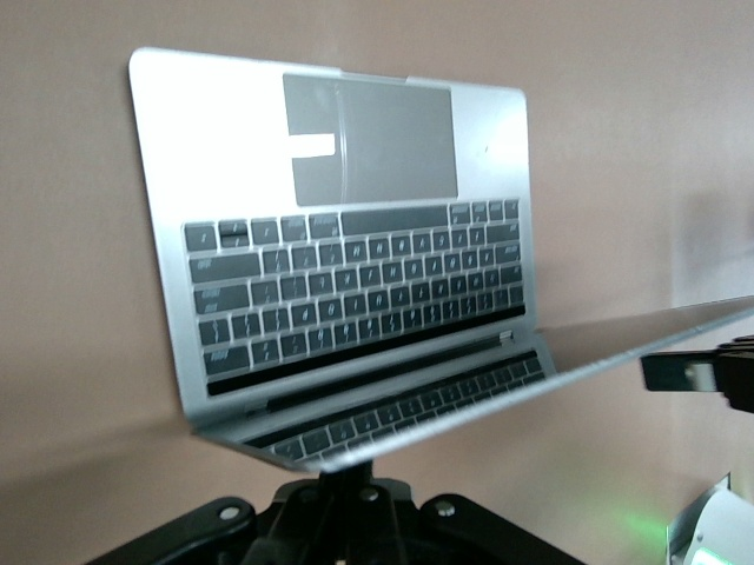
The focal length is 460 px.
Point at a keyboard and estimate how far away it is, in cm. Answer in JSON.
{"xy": [291, 288], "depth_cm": 29.3}
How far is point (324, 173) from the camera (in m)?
0.299
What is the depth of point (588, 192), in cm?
45.5
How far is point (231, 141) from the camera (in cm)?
26.6
